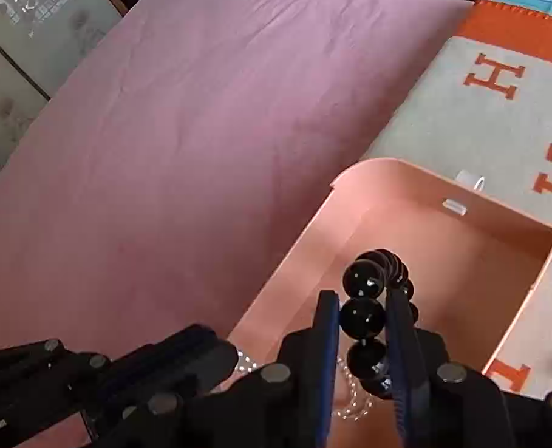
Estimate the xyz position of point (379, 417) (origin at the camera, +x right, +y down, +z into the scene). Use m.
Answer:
(0.055, 0.114, 0.190)

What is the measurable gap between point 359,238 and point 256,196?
270mm

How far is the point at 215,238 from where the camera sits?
0.502 metres

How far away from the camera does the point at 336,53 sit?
1.833 ft

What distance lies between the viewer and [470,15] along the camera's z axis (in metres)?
0.297

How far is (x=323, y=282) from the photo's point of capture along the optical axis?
0.816ft

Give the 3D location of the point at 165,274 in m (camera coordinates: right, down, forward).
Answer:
(-0.163, 0.072, 0.523)

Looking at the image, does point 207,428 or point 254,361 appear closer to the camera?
point 207,428

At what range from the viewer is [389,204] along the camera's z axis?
0.781 feet

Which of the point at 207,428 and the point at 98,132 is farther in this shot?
the point at 98,132

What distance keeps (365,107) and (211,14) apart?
0.658 m

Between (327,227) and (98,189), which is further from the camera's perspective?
(98,189)

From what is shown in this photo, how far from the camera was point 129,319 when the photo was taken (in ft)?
1.731

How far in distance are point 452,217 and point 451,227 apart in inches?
0.41

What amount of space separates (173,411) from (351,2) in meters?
0.731

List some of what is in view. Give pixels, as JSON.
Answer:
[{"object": "black bead bracelet", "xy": [369, 291]}]

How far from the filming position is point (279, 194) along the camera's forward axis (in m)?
0.481

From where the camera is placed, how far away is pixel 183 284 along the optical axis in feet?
1.627
